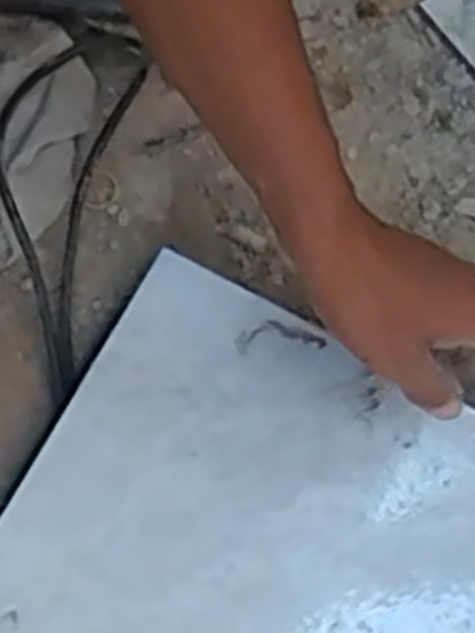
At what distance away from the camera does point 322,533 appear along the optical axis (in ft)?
1.745

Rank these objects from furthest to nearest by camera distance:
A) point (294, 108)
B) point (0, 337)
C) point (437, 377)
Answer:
point (0, 337)
point (437, 377)
point (294, 108)

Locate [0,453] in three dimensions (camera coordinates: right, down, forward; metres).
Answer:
(-0.131, 0.076, 0.562)

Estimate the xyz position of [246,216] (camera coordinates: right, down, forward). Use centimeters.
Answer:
(0.5, -6.2, 63.9)

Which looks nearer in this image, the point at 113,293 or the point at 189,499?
the point at 189,499

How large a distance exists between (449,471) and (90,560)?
0.192 m

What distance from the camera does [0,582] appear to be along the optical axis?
1.655 ft

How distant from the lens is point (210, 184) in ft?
2.120

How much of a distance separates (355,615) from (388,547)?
3.8 centimetres

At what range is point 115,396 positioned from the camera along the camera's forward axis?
0.544 meters

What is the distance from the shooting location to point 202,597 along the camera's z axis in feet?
1.699

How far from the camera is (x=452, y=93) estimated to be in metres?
0.680

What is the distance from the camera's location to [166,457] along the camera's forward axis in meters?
0.539

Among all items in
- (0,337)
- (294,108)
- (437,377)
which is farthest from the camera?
(0,337)

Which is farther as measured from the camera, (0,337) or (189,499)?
(0,337)

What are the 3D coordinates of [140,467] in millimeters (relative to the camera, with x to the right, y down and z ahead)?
(-51, 79, 536)

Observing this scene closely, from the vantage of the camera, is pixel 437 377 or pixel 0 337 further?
pixel 0 337

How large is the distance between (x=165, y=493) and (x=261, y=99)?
8.47 inches

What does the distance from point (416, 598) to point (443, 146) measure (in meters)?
0.288

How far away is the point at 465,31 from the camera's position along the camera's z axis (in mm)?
686

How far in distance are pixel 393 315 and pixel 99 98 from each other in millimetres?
281

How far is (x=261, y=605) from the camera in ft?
1.704

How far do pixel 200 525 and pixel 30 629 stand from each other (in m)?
0.099
